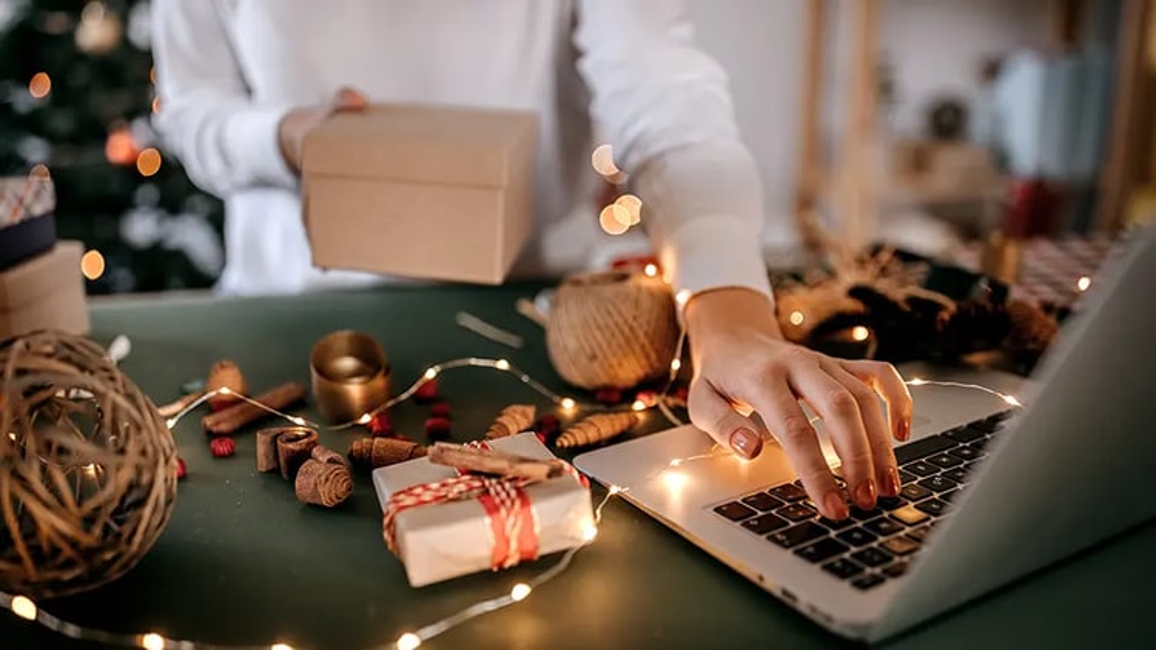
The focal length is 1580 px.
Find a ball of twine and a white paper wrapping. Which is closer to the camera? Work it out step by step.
Ball of twine: pixel (612, 330), depth ≈ 122.5 cm
White paper wrapping: pixel (469, 522), depth ≈ 95.8 cm
Depths: 95.8 < 122.5
Answer: white paper wrapping
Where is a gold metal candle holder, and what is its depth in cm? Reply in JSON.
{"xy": [349, 375], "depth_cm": 122.2}
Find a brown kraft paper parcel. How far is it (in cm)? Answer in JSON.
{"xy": [420, 191], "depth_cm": 123.9}
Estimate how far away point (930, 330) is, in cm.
127.5
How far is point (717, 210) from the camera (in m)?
1.35
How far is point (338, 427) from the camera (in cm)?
118.5
